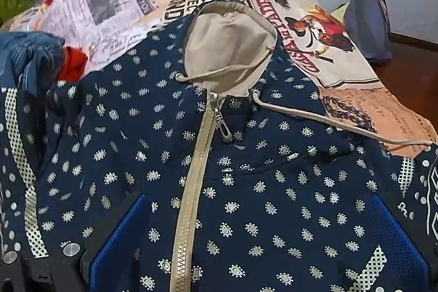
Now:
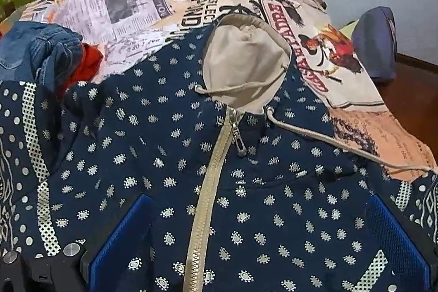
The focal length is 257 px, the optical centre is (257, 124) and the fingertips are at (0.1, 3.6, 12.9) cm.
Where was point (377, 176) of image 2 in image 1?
[376, 153]
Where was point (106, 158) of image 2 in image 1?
[87, 155]
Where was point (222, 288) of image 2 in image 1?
[211, 285]
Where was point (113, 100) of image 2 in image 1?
[92, 96]
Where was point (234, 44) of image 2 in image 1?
[214, 29]
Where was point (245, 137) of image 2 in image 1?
[229, 122]
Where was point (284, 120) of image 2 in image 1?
[271, 101]
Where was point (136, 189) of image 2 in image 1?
[118, 185]
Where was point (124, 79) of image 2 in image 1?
[103, 75]
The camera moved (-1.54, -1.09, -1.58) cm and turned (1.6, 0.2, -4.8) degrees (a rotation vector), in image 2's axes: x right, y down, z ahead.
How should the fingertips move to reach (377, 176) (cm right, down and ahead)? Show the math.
In image 1: (376, 153)
Lens distortion: too large to triangulate
Depth by eye: about 26.8 cm
Right of the camera: about 13.8 cm
Down from the camera: about 6.0 cm
Offset = (right, down, depth) - fingertips = (13.8, 6.0, 26.8) - (0.1, 3.6, 12.9) = (13.7, 2.4, 13.9) cm
If I closed now, would that point be between the fingertips? no
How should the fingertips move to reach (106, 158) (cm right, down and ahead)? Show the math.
In image 1: (87, 155)
Lens distortion: too large to triangulate
Depth by eye: about 20.6 cm
Right of the camera: about -14.0 cm
Down from the camera: about 3.1 cm
Offset = (right, down, depth) - fingertips = (-14.0, 3.1, 20.6) - (0.1, 3.6, 12.9) = (-14.1, -0.5, 7.7) cm
If I closed now, would that point be between the fingertips? no
